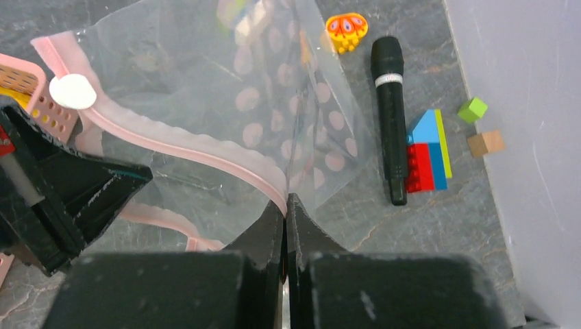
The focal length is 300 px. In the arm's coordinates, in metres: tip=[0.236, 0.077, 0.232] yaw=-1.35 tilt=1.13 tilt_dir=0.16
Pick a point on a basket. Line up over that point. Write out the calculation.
Basket: at (22, 77)
Spot straight below the gripper: (262, 222)
Error right in the image ≈ -0.246 m
Error up in the image ≈ 0.135 m
Image right, in the arm's axes = (cos(yaw), sin(yaw)) = (cos(-1.35), sin(-1.35)) = (0.219, -0.976)
Image up, in the arm's axes = (-sin(yaw), cos(yaw)) = (0.976, 0.219)
Move = error right · image right + error up · image up = -0.246 · (0.219, -0.976) + 0.135 · (0.976, 0.219) = (0.078, 0.270) m
Target = tip + move = (0.236, 0.077) + (0.078, 0.270) = (0.314, 0.347) m
Length of the move = √(0.078² + 0.270²) = 0.281 m
Lined up before moving (within 0.02 m)? 0.281 ≥ 0.02, so no
